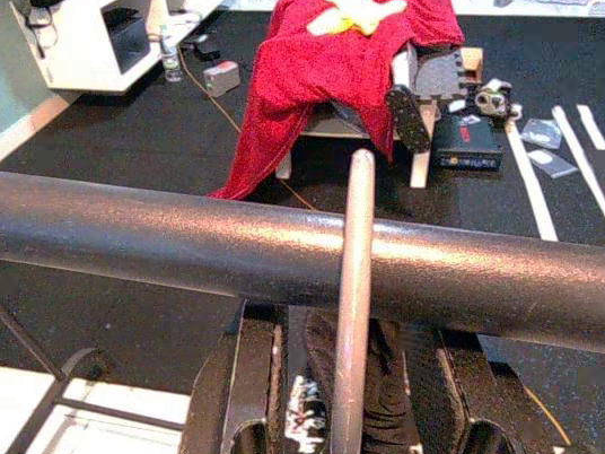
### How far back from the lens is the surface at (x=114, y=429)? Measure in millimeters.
899 millimeters

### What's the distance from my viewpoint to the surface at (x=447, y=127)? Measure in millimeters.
1487 millimeters

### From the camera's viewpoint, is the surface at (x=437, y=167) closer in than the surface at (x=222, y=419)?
no

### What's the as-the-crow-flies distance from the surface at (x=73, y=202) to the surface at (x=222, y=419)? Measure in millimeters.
54 millimeters

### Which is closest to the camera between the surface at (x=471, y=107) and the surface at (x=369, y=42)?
the surface at (x=369, y=42)

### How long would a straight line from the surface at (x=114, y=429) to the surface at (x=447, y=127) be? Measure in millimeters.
1258 millimeters

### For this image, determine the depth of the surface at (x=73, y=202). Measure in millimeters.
93 millimeters

